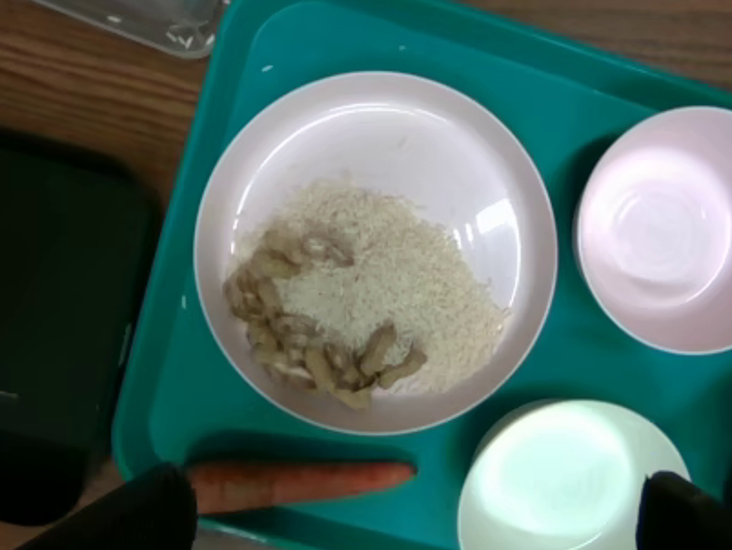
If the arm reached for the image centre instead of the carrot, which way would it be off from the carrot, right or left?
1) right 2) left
1) right
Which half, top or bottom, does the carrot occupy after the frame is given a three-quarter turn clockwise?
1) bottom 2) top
1) bottom
